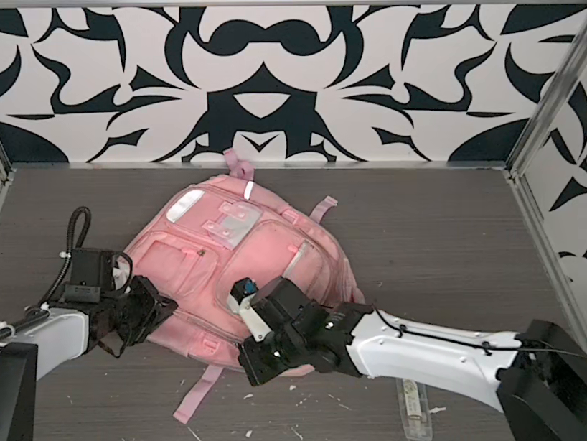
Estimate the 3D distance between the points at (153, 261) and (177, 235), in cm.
6.7
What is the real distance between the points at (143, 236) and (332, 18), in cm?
54.3
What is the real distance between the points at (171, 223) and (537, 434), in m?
0.714
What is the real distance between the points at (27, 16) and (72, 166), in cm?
37.4
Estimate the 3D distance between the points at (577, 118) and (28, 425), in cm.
112.5
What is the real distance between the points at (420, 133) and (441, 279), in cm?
35.7
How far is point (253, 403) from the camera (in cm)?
89.7
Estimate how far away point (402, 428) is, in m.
0.865
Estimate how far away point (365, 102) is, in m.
1.162
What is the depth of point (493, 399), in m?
0.505
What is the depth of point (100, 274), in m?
0.779
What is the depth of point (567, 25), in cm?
102.4
